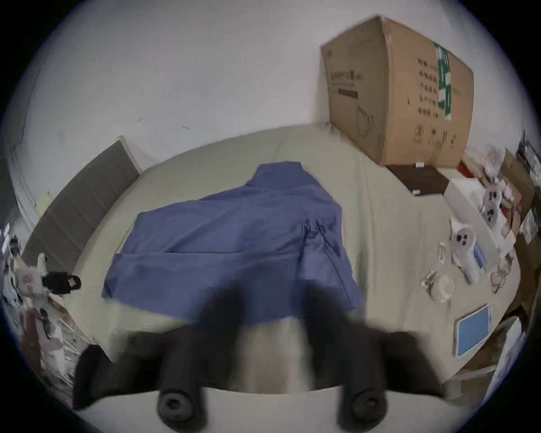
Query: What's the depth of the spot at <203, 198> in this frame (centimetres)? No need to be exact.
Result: 46 centimetres, roughly.
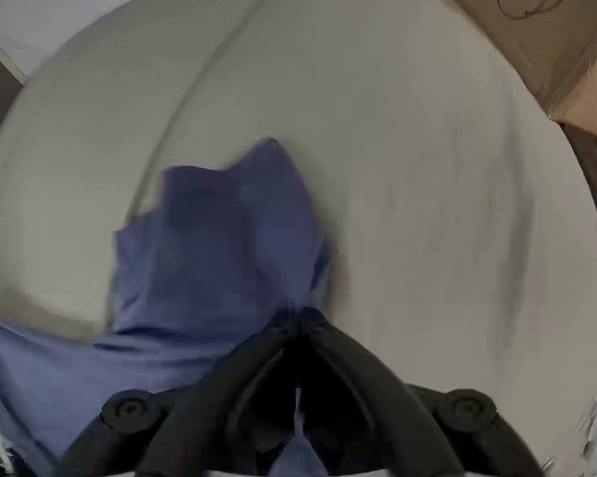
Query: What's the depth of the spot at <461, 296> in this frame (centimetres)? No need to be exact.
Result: 12 centimetres, roughly.
